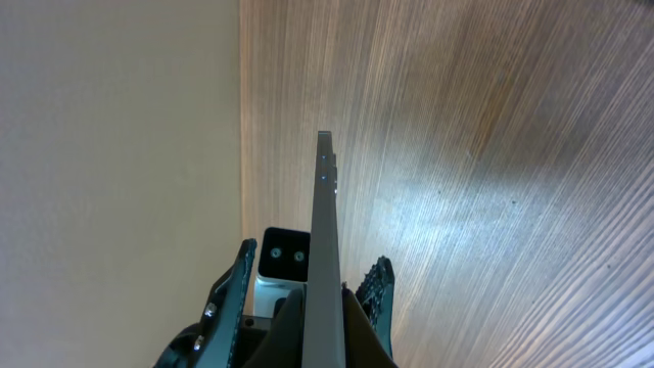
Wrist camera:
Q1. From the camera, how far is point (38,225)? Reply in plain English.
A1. Point (38,225) appears at a camera distance of 15.7 in.

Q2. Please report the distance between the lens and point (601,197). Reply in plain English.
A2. From where the picture was taken, point (601,197) is about 12.0 in away.

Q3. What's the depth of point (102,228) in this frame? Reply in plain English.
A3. Point (102,228) is at a depth of 18.4 in.

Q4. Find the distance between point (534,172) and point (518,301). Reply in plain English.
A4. The vector from point (534,172) to point (518,301) has a length of 6.5 in.

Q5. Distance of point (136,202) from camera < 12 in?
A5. no

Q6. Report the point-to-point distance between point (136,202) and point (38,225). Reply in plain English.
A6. Between point (136,202) and point (38,225), the distance is 4.6 in.

